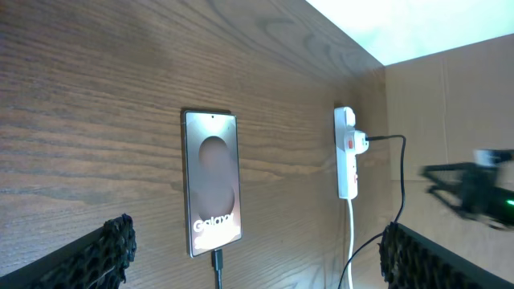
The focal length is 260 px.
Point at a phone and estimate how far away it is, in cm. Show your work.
Pixel: (210, 128)
Endpoints: (209, 112), (214, 248)
Apparent span = √((214 − 209)² + (248 − 112)²) = 136 px
Actual span ≈ 16.0 cm
Distance from the camera = focal length × actual span ÷ apparent span = 260 × 16.0 ÷ 136 = 30.6 cm
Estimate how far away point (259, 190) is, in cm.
38.4
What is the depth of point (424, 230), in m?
0.844
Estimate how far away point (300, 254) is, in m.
0.455
